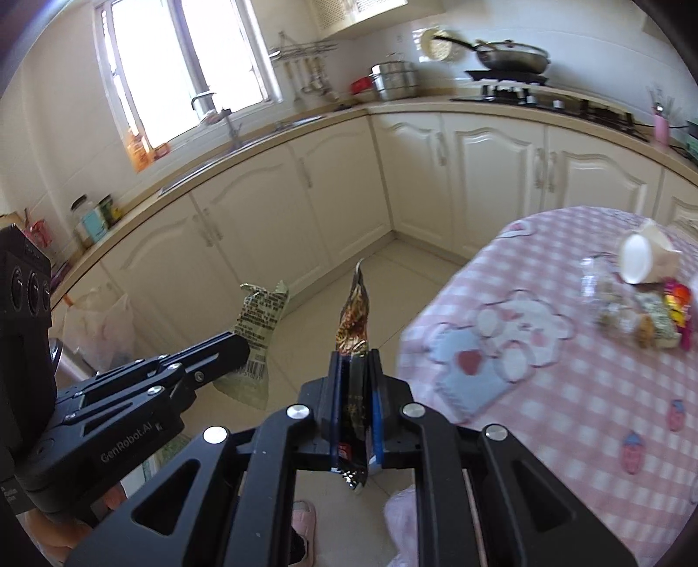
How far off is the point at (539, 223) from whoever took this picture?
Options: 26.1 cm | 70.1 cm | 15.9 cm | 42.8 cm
26.1 cm

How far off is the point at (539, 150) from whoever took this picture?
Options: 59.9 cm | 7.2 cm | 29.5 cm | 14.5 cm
59.9 cm

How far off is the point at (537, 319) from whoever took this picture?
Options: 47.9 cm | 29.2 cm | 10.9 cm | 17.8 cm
17.8 cm

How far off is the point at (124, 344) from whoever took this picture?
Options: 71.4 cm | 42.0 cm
71.4 cm

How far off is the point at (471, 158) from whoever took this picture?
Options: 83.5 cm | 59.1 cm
83.5 cm

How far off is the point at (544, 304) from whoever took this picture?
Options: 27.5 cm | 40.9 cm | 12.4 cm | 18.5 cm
18.5 cm

